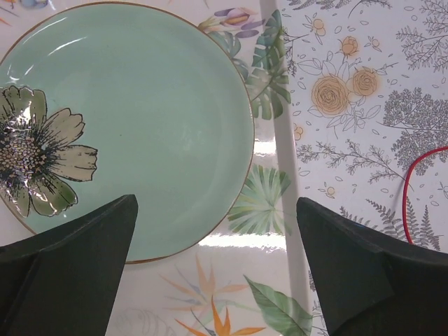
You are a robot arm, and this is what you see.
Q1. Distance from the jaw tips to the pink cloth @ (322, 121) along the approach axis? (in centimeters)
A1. The camera can't see the pink cloth from here.

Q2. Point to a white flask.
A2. I can't see the white flask here.

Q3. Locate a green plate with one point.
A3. (140, 119)

